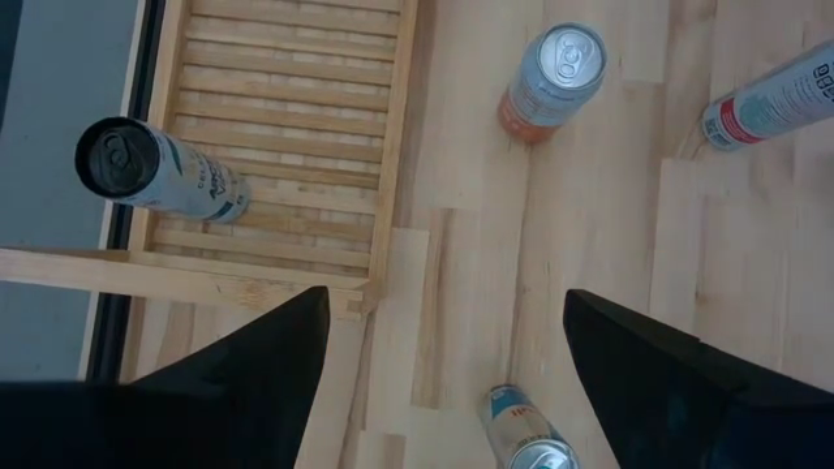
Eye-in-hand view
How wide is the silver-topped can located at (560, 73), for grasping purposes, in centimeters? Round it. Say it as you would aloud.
six centimetres
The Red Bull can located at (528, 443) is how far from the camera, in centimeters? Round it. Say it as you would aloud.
twenty-eight centimetres
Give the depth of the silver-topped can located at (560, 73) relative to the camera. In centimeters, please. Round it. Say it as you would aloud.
thirty-two centimetres
